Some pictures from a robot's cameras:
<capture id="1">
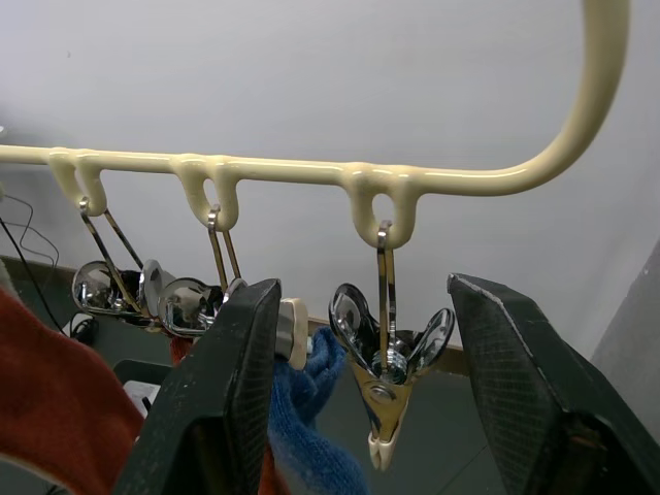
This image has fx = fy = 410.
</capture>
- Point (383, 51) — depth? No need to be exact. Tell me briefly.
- Depth: 70 cm.
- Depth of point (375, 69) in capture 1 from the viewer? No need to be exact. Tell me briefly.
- 72 cm from the camera.
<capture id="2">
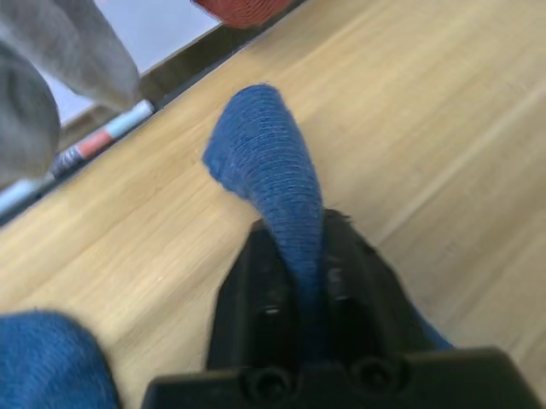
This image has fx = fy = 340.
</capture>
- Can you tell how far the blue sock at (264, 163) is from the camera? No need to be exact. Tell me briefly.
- The camera is 9 cm from the blue sock at (264, 163).
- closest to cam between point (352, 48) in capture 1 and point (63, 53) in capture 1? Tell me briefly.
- That's point (352, 48) in capture 1.
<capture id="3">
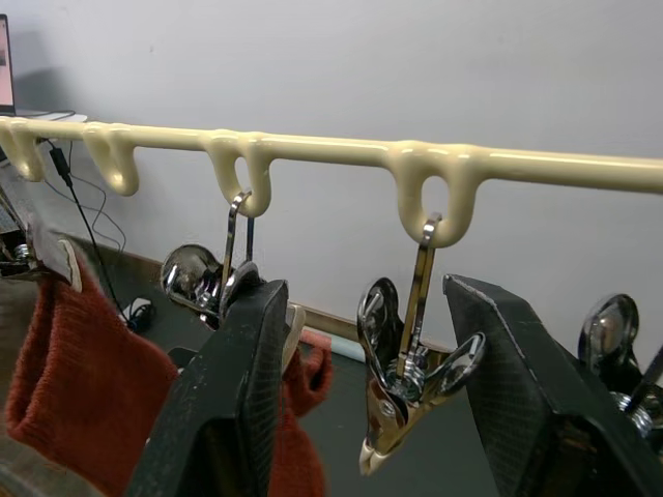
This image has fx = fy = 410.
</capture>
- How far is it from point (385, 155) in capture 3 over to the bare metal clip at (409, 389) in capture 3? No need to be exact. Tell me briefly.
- Approximately 6 cm.
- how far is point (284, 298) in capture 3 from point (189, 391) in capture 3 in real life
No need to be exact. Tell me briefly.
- Approximately 4 cm.
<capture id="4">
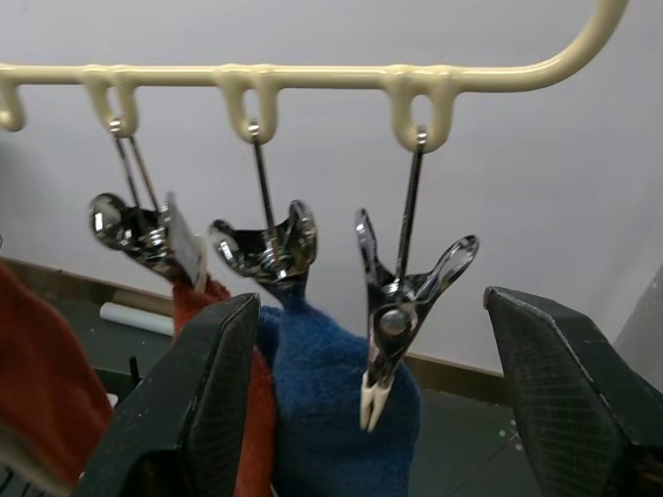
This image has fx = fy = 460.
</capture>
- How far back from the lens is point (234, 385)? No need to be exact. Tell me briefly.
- Maybe 8 cm.
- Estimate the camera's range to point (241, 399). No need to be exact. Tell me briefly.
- Roughly 9 cm from the viewpoint.
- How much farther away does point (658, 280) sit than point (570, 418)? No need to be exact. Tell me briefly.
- About 69 cm.
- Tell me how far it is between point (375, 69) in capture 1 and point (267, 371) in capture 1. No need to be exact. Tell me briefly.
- Just about 73 cm.
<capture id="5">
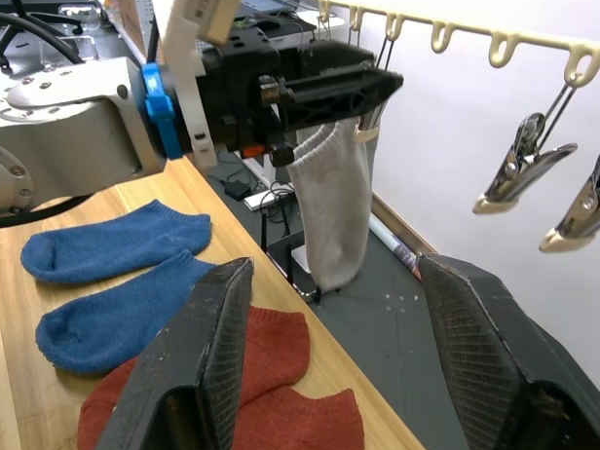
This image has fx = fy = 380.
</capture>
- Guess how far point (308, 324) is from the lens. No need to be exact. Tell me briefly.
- 34 cm or so.
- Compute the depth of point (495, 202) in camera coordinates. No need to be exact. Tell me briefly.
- It's about 23 cm away.
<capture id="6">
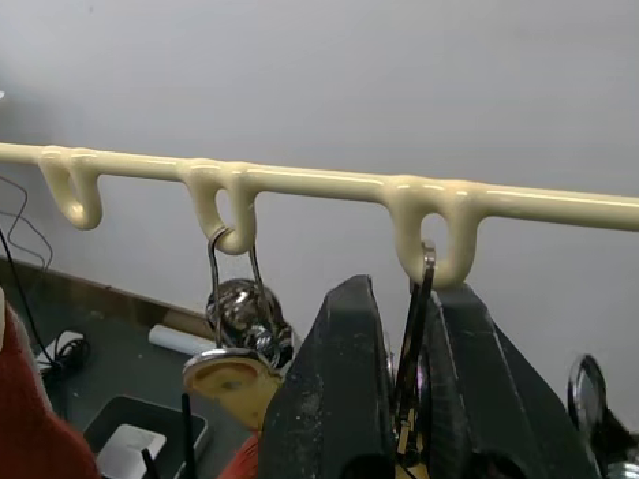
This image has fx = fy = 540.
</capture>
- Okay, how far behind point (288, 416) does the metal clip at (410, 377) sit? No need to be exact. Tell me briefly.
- Roughly 2 cm.
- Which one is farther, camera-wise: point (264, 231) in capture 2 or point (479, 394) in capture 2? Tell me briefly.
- Probably point (264, 231) in capture 2.
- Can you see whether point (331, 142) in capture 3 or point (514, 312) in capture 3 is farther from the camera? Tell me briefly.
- Point (331, 142) in capture 3, by depth.
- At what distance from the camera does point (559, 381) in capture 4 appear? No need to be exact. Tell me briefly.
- Point (559, 381) in capture 4 sits about 7 cm away.
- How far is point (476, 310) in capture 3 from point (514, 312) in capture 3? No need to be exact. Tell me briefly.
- Looks like 1 cm.
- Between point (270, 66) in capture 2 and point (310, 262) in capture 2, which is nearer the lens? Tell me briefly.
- It's point (310, 262) in capture 2.
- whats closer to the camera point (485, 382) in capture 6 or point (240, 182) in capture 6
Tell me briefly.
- Point (485, 382) in capture 6 is closer.
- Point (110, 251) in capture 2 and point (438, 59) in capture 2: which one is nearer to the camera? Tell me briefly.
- Point (110, 251) in capture 2 is closest.
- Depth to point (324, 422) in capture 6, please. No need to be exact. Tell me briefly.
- Somewhere near 6 cm.
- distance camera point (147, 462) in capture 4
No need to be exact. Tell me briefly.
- It's roughly 6 cm from the lens.
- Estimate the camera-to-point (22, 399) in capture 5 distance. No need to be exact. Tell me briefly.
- I'd say 28 cm.
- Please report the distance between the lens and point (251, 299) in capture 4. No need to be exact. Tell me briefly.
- The depth is 10 cm.
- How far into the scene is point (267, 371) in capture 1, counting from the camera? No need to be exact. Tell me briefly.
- I'd say 9 cm.
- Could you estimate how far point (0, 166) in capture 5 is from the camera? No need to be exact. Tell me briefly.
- It's roughly 17 cm from the lens.
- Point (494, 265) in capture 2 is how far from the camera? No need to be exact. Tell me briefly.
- It's about 12 cm away.
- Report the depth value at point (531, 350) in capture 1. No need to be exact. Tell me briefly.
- It's roughly 7 cm from the lens.
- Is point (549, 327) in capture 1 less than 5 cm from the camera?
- no
